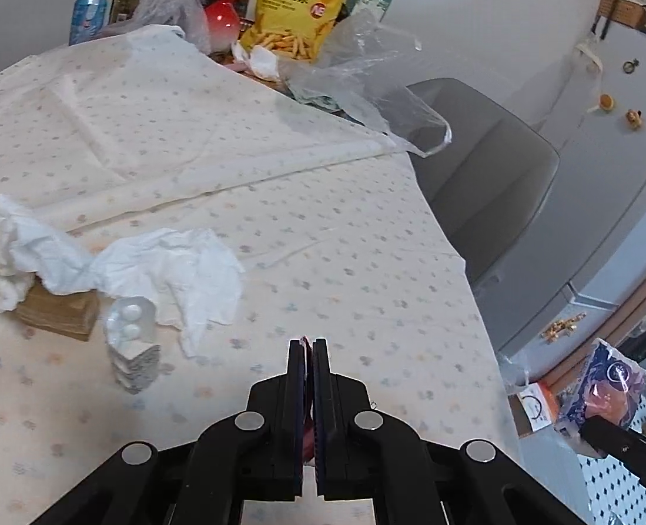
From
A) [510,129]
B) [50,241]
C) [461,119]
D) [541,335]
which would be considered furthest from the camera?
[541,335]

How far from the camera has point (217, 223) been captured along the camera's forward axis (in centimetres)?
28.5

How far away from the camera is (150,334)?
158 mm

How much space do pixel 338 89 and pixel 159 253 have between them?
0.33m

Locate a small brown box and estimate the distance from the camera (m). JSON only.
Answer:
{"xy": [60, 311], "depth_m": 0.147}

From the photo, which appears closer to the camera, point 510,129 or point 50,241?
point 50,241

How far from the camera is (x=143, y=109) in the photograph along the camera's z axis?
0.37m

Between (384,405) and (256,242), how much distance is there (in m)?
0.16

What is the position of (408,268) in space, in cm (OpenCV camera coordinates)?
(8.4, 0.6, 34.7)

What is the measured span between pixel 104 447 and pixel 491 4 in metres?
1.27

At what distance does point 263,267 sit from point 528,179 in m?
0.61

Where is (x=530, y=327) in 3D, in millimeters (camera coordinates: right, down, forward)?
(691, 214, 1047)

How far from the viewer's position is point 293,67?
0.44m

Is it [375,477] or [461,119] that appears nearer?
[375,477]

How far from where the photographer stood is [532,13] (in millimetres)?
811

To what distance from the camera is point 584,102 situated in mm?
874

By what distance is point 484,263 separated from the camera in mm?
660

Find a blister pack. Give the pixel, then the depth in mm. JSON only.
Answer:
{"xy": [130, 338], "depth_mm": 148}

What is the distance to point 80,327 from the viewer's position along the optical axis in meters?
0.16
